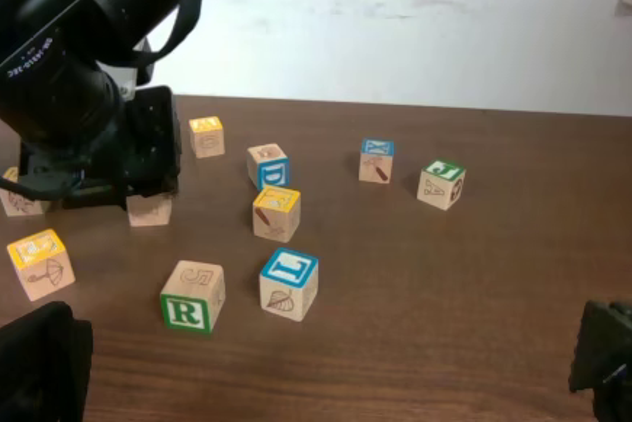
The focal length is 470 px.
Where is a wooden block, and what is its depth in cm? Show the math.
Position in the image: (39, 256)
Edge pixels: (30, 235), (53, 291)
Apparent size = √((53 - 30)² + (291 - 235)²) = 61 px
Physical size ≈ 4.1 cm
Depth = focal length × physical size / apparent size = 470 × 4.1 / 61 = 31.6 cm
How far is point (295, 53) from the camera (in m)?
0.599
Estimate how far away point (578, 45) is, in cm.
57.3
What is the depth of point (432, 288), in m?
0.337
